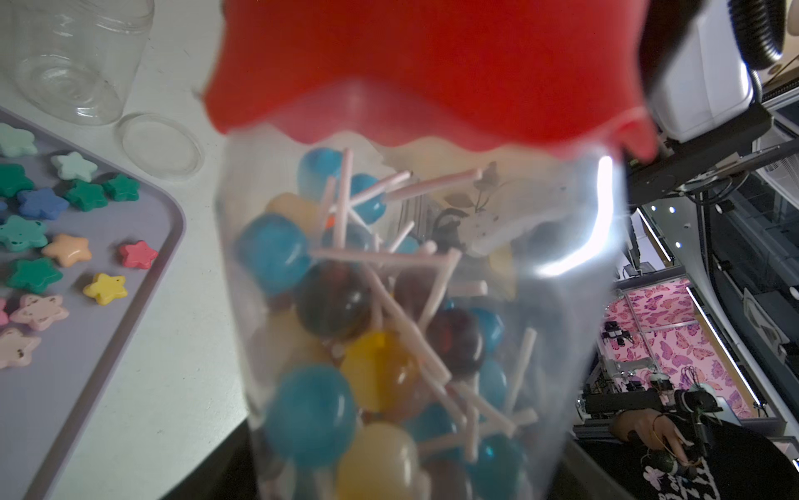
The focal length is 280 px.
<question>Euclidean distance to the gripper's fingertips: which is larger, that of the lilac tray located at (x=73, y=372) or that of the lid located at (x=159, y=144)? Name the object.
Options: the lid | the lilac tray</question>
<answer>the lid</answer>
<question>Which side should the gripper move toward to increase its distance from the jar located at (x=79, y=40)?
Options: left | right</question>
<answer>right</answer>
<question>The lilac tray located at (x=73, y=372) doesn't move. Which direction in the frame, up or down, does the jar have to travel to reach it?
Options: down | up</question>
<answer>down</answer>
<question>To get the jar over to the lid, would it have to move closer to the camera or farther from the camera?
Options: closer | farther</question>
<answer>farther</answer>
